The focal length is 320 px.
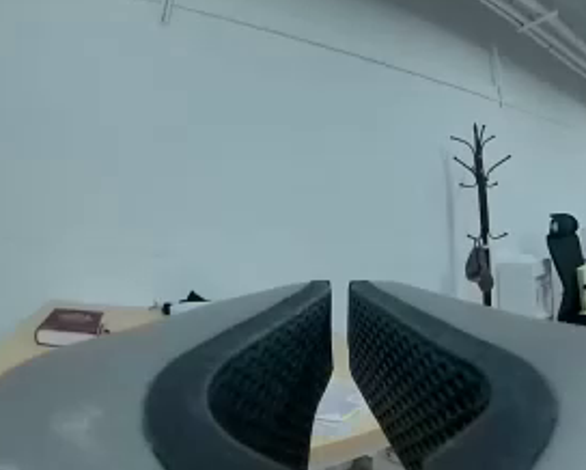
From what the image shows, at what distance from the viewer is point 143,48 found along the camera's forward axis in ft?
4.041

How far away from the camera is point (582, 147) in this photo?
293.6cm

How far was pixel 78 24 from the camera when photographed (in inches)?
43.65

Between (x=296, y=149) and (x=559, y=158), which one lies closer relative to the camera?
(x=296, y=149)

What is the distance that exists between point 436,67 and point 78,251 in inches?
91.31

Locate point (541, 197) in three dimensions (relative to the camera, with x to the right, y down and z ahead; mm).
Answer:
(2189, -198, 2436)

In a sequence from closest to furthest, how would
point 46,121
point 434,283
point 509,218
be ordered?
point 46,121
point 434,283
point 509,218

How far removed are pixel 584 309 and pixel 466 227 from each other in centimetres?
107.5

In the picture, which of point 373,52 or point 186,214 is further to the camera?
point 373,52

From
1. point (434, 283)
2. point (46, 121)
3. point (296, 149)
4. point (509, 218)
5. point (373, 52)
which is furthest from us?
point (509, 218)

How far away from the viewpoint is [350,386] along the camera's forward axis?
726 millimetres

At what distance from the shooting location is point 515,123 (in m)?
2.302

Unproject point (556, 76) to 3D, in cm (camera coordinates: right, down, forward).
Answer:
(312.4, -165.1, 276.8)

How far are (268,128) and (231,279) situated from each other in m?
0.700

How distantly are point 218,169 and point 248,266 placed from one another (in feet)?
1.448

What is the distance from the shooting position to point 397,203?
1.782 metres

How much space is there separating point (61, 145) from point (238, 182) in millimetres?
750

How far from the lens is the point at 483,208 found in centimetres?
174.9

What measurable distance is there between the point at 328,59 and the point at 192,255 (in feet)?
4.006

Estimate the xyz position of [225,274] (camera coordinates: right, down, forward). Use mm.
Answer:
(-287, 174, 1441)

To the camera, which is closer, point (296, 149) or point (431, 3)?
point (296, 149)

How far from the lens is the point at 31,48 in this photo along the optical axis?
3.439 ft

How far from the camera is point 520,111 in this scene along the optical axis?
234.2 centimetres
